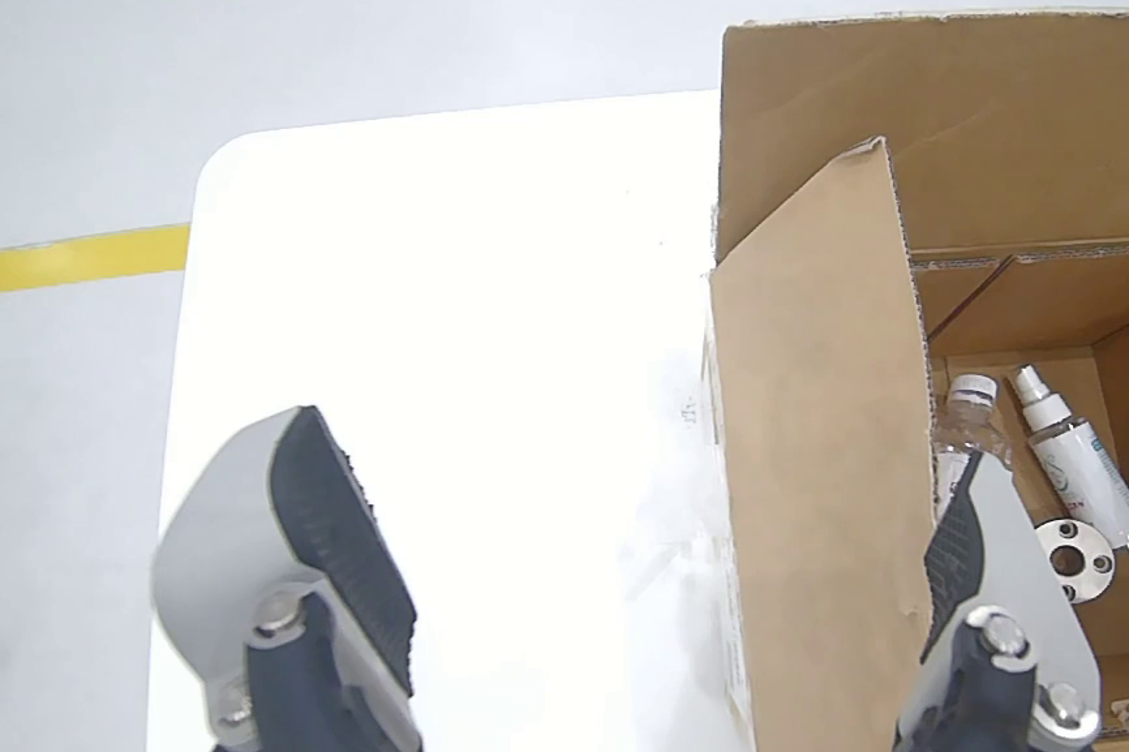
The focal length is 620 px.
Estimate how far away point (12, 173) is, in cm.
120.4
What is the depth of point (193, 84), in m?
1.247
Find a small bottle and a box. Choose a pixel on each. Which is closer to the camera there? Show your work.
Small bottle: at (1086, 480), depth ≈ 40.9 cm
Box: at (1069, 193), depth ≈ 28.3 cm
Compare the depths: 28.3 < 40.9
Closer: box
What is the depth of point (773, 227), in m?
0.271
